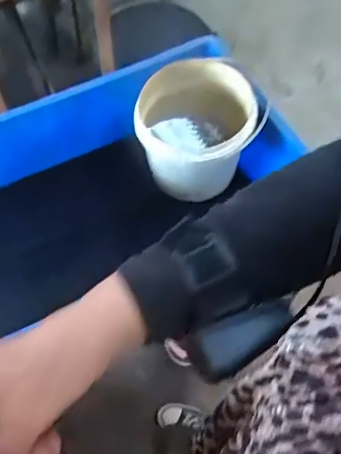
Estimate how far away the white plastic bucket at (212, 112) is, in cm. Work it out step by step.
Endpoints: (199, 58), (199, 202)
Physical size ≈ 20.9 cm
Apparent size = 202 - 58 = 144 px
Focal length ≈ 470 px
Distance from the camera = focal length · physical size / apparent size = 470 · 20.9 / 144 = 68.2 cm
